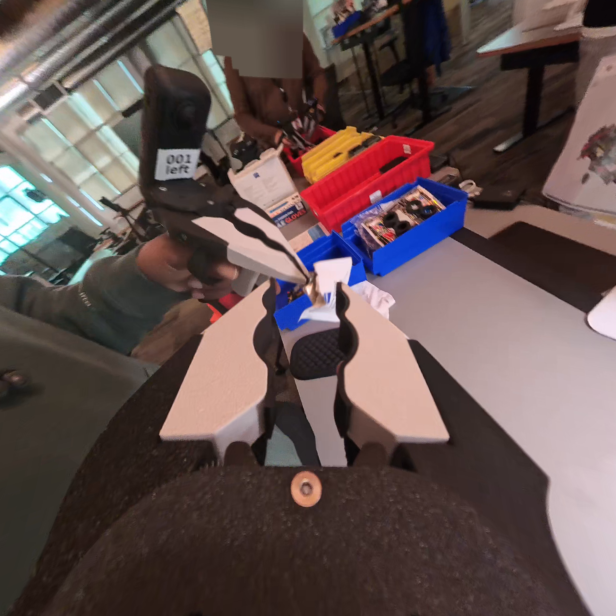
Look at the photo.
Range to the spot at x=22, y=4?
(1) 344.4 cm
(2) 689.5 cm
(1) 344.4 cm

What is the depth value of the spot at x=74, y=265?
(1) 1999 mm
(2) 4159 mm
(2) 4159 mm

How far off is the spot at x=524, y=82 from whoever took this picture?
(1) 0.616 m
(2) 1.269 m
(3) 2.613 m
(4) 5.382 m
(3) 2.613 m

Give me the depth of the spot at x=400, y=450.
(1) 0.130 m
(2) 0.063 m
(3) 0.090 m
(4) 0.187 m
(2) 0.063 m

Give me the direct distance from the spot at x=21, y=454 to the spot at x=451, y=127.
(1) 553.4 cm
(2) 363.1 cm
(2) 363.1 cm

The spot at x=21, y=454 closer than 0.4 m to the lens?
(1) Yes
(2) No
(1) Yes

